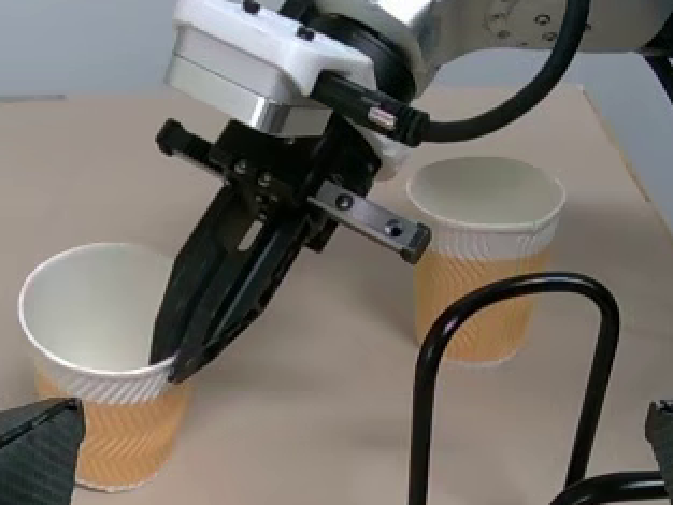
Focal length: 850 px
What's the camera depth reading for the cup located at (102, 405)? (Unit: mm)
About 320 millimeters.

